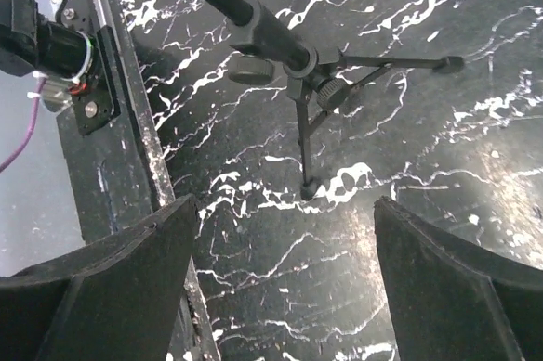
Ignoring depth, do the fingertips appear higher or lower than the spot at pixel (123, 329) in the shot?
higher
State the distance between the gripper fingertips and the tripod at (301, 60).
3.7 inches
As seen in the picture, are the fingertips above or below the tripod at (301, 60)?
below
